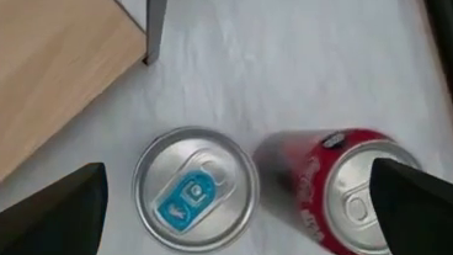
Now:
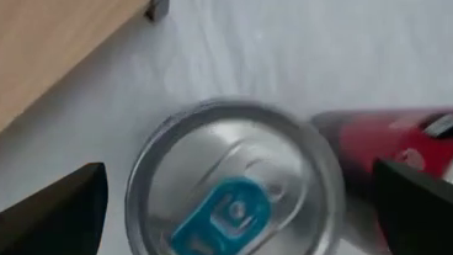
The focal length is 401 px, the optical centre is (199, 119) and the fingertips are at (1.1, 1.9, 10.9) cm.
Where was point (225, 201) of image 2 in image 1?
[189, 185]
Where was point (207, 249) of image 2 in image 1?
[179, 214]
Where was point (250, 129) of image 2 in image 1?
[205, 144]
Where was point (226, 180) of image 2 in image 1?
[190, 173]
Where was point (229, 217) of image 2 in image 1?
[192, 194]
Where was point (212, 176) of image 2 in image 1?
[182, 170]
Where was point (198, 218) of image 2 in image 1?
[174, 195]
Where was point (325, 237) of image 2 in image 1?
[250, 206]
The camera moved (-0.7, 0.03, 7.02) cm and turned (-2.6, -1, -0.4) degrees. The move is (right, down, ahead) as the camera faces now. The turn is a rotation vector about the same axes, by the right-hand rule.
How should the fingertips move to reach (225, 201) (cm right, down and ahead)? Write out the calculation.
Match in image 1: (189, 185)
Lens distortion: small
Corrected for the turn = (189, 185) rotated by (2.6, 1, 0.4) degrees = (196, 166)
Shift in y = 166 − 201 = -35 px
Pixels from centre = 166 − 119 = 47 px
Depth = (focal length × move down − pixels from centre × move ahead) / shift = (401 × 0.03 − 47 × 7.02) / (-35) = (12.03 − 329.94) / (-35) = -317.91 / (-35) = 9.1 cm
Right of the camera = (x − centre x) × depth / focal length = (225 − 199) × 9.1 / 401 = 0.6 cm
Down from the camera = (y − centre y) × depth / focal length = (201 − 119) × 9.1 / 401 = 1.9 cm
From the fingertips = (right, down, depth) − fingertips = (0.6, 1.9, 9.1) − (1.1, 1.9, 10.9) = (-0.5, 0.0, -1.8) cm
Would closing now pinch that exact spot? yes
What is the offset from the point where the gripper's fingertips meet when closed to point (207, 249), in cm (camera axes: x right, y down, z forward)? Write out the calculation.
Match in image 1: (179, 214)
Lens distortion: small
Corrected for the turn = (179, 214) rotated by (2.6, 1, 0.4) degrees = (186, 195)
Shift in y = 195 − 249 = -54 px
Pixels from centre = 195 − 119 = 76 px
Depth = (focal length × move down − pixels from centre × move ahead) / shift = (401 × 0.03 − 76 × 7.02) / (-54) = (12.03 − 533.52) / (-54) = -521.49 / (-54) = 9.7 cm
Right of the camera = (x − centre x) × depth / focal length = (207 − 199) × 9.7 / 401 = 0.2 cm
Down from the camera = (y − centre y) × depth / focal length = (249 − 119) × 9.7 / 401 = 3.1 cm
From the fingertips = (right, down, depth) − fingertips = (0.2, 3.1, 9.7) − (1.1, 1.9, 10.9) = (-0.9, 1.2, -1.2) cm
Would closing now pinch that exact spot? yes
